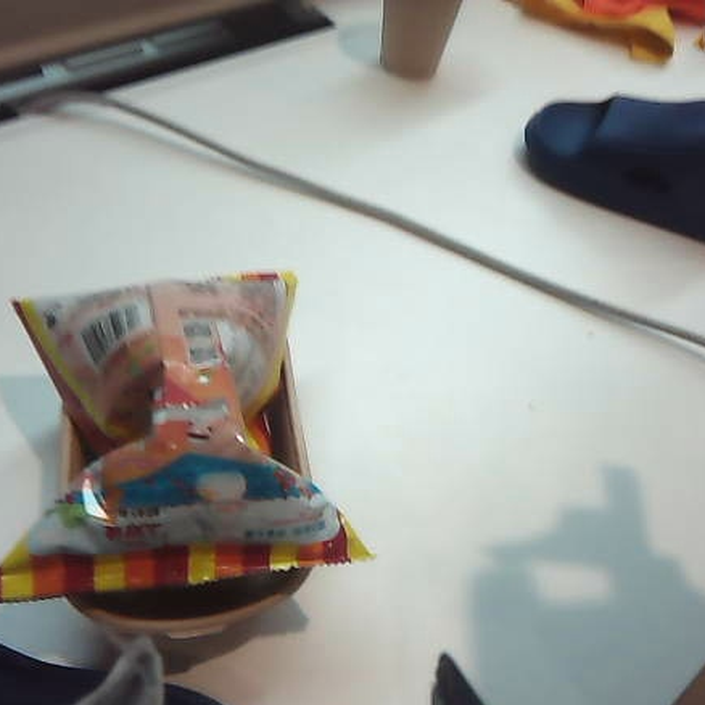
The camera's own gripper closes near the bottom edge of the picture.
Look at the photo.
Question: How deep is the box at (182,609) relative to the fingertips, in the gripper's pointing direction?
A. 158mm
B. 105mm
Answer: A

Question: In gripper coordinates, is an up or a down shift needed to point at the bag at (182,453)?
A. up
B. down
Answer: B

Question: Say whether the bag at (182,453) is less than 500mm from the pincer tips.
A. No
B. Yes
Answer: B

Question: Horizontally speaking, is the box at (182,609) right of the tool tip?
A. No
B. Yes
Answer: A

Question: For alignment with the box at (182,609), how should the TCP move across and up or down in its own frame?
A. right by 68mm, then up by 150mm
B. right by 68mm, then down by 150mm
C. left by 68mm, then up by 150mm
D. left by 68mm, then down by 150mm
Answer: D

